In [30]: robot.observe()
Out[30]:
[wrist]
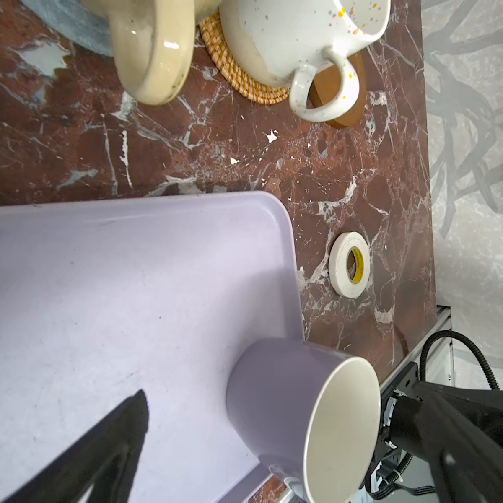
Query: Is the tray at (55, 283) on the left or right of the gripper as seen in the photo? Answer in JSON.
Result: {"estimate": "left"}
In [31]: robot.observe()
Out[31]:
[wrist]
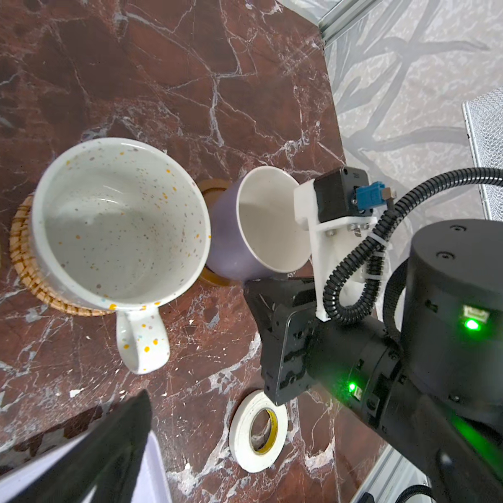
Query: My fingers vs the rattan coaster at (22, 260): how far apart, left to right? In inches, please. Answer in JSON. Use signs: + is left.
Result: {"left_in": 7.0}
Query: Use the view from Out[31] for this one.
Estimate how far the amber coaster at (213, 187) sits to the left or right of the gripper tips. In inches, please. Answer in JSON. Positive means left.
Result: {"left_in": 2.8}
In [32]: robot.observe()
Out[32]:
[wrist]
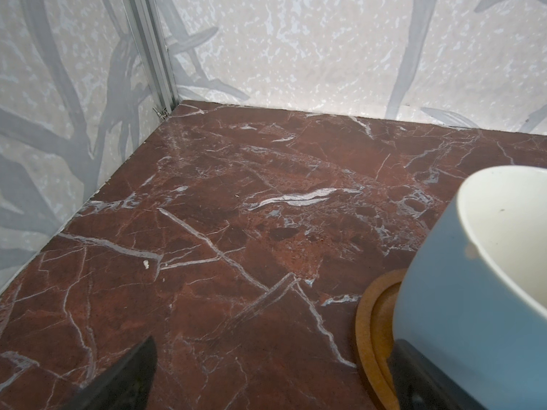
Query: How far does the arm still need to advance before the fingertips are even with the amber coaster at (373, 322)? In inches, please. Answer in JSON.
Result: {"estimate_in": 2.2}
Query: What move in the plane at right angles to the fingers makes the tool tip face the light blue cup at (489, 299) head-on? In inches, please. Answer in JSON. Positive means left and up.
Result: {"left_in": -2.8, "up_in": 1.2}
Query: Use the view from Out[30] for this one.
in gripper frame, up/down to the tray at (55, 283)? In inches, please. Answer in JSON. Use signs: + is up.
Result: {"up_in": 0.3}
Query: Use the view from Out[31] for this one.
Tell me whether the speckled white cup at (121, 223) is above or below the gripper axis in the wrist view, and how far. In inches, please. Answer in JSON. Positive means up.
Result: {"up_in": 0.1}
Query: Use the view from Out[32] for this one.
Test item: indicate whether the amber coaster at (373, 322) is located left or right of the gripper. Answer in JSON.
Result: {"estimate": "right"}
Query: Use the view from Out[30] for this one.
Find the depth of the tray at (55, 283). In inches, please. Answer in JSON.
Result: {"estimate_in": 5.8}
